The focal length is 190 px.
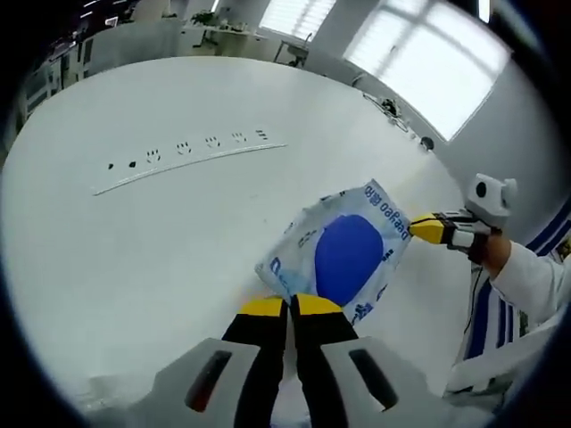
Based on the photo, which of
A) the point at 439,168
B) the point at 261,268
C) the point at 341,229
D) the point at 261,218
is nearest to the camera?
the point at 261,268

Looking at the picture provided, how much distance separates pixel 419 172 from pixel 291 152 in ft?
1.868

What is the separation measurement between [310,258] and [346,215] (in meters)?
0.073

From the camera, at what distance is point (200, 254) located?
15.1cm

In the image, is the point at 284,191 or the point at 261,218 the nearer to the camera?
the point at 261,218

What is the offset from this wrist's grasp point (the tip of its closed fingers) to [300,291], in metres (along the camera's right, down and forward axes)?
(0.009, 0.005, 0.000)

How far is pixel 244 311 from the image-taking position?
8.8 centimetres

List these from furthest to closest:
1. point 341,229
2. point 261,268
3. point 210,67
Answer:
point 210,67, point 341,229, point 261,268

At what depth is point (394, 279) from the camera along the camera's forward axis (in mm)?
226

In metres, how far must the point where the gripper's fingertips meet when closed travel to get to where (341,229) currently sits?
0.081

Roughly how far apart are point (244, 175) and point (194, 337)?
0.600 ft

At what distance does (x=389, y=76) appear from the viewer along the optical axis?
158.2cm

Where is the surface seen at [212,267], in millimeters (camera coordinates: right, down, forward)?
(-68, 48, 150)

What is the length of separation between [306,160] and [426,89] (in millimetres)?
2230

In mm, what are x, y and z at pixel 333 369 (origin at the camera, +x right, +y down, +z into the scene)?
(13, 49, 42)

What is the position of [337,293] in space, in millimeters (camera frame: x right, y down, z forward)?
(41, 72, 151)

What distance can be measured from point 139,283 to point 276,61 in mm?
3328

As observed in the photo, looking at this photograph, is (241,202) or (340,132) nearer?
(241,202)

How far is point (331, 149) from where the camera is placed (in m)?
0.346

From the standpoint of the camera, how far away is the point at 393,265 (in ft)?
0.662

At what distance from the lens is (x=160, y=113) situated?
224 millimetres

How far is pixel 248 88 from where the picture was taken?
0.381m

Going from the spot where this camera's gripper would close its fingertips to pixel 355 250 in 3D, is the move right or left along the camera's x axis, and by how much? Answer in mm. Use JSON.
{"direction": "right", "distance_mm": 67}

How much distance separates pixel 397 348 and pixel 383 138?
24.78 inches

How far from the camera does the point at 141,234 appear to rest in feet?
0.437

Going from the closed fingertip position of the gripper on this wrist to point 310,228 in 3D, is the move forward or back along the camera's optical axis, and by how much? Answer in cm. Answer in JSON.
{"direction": "forward", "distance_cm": 3.3}

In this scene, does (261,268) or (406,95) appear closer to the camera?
(261,268)
